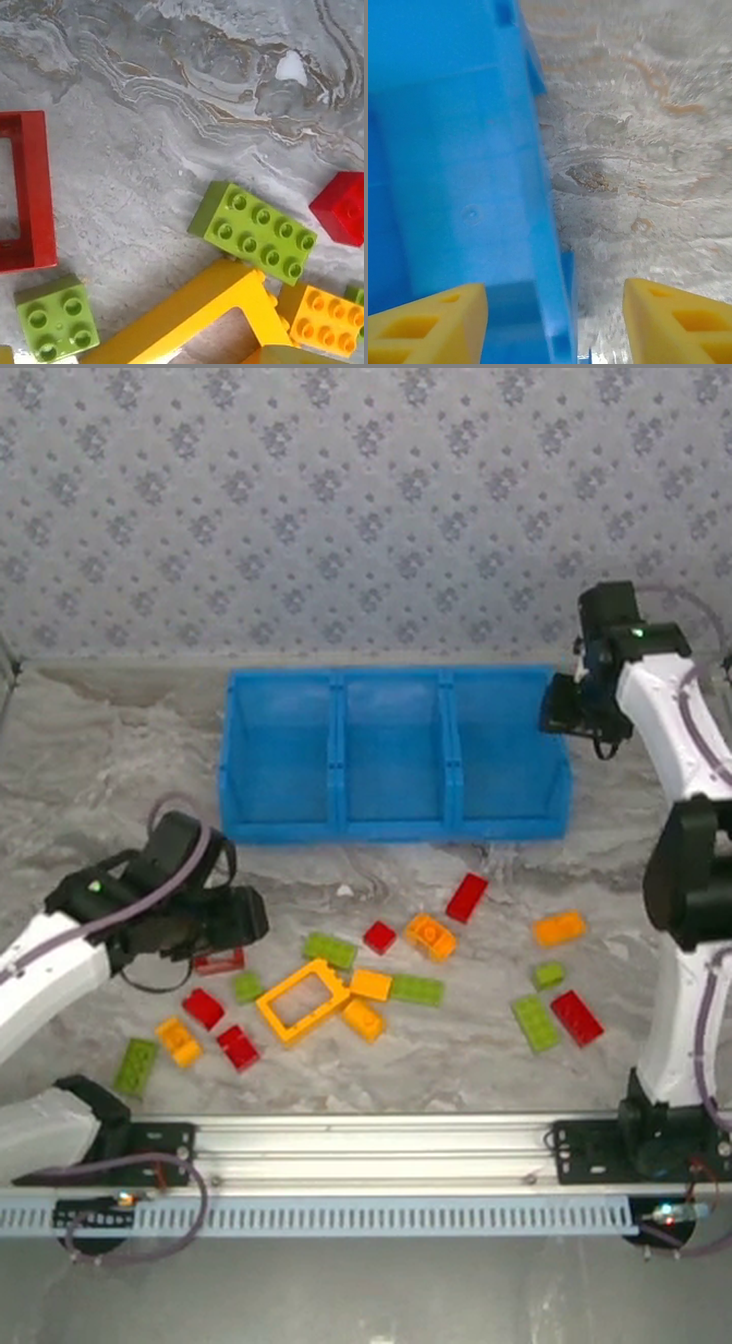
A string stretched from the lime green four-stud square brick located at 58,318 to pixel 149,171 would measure 8.5 cm.
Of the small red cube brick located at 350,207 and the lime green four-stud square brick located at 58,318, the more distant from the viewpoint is the small red cube brick.
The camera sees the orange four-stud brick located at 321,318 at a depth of 24.6 cm.
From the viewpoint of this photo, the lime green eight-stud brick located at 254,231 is 22.5 cm away.
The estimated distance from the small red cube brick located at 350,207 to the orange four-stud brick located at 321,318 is 6.4 cm.
